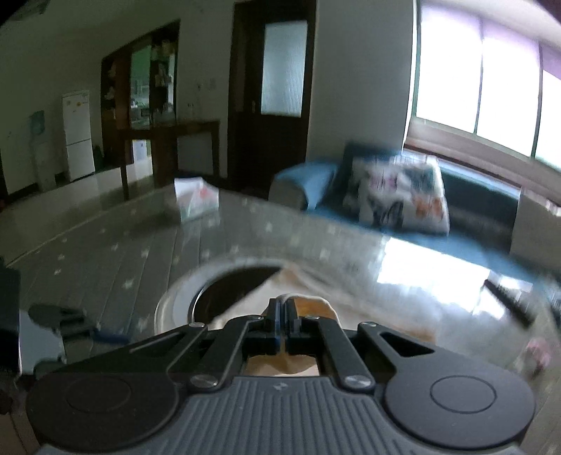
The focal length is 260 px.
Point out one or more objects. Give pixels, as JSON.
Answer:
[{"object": "cream cuff", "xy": [305, 305]}]

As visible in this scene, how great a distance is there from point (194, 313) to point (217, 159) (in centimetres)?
243.5

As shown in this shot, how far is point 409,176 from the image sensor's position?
1.434 meters

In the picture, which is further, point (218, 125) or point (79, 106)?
point (79, 106)

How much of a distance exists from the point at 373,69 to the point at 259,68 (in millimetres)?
1197

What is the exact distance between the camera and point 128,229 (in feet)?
1.820

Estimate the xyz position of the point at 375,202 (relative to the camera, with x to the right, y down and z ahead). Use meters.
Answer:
(0.540, -0.232, 1.409)

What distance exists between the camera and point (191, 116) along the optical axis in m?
2.438

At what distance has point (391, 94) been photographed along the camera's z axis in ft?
5.037

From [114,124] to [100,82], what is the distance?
0.906 metres

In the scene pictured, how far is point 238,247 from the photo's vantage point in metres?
0.520

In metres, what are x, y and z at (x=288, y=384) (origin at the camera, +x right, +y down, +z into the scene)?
(0.002, 0.032, 0.052)

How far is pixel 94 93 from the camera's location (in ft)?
9.727

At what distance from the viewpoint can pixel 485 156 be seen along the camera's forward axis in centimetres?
174.1

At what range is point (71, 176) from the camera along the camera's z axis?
2.958 meters

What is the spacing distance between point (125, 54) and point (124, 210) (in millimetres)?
4084

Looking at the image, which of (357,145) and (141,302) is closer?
(141,302)
